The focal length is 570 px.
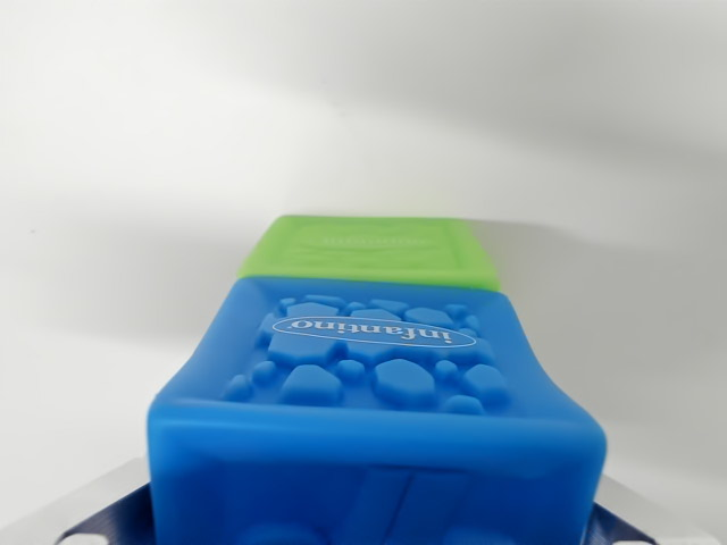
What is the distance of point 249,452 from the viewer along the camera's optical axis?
0.231 ft

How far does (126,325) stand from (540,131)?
133 millimetres

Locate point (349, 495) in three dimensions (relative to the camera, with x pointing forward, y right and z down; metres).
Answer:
(0.073, -0.003, 0.028)

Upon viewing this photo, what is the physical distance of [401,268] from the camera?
120 mm

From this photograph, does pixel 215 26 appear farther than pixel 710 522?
No

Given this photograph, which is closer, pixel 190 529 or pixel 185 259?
pixel 190 529

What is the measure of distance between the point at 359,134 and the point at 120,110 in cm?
6.5

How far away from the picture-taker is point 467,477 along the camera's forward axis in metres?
0.072

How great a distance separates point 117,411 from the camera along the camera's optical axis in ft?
0.603

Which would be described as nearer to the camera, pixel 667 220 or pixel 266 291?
pixel 266 291

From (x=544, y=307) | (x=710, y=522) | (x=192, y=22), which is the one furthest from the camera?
(x=710, y=522)

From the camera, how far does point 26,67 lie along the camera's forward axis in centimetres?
15.5

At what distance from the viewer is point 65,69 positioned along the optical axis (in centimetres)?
15.5

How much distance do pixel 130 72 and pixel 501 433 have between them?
13.7 centimetres

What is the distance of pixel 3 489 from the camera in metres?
0.193

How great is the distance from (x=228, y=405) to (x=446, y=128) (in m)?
0.110

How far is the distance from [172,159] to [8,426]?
104 mm

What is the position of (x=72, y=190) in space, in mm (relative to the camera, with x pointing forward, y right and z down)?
(164, -85, -24)

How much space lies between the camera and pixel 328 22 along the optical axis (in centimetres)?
15.1

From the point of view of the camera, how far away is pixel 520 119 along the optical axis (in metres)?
0.157

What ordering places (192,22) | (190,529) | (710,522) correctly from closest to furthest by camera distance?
(190,529)
(192,22)
(710,522)

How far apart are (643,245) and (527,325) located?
4.0 cm

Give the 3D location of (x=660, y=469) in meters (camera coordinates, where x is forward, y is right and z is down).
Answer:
(0.188, 0.093, 0.063)
